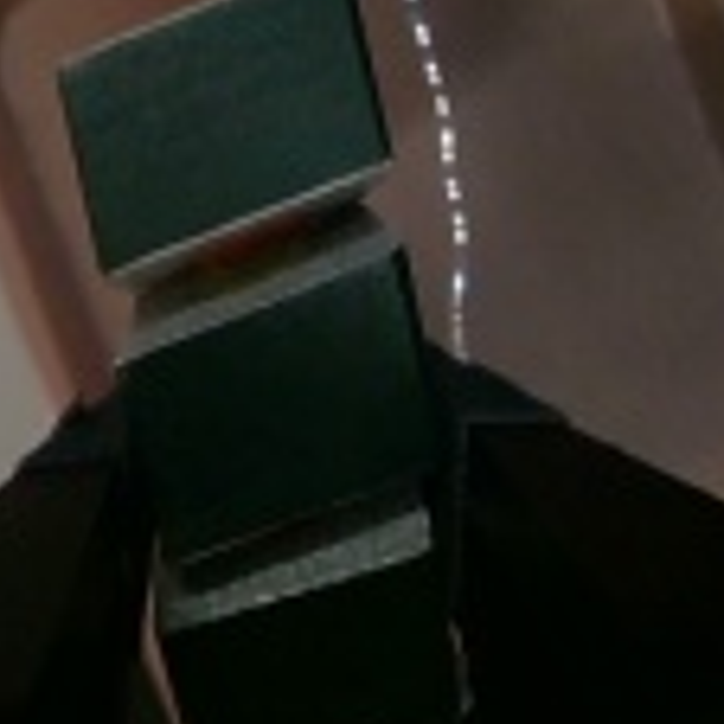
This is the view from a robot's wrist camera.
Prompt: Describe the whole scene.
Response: Dark green, block-like shapes with pale edges line up down the left and middle of a dim, blurry view. Black angular parts, probably the gripper, fill both lower corners. Behind them is a brownish-grey surface with a pinkish-brown edge on the left, and a broken line of bright white spots runs down near the middle.

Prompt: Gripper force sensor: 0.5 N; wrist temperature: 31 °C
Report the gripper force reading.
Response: 0.5 N

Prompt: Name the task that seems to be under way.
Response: Unclear, possibly handling or stacking blocky items.

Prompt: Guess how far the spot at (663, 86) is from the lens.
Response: 214 millimetres

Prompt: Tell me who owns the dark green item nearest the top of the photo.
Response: Can't tell from the photo.

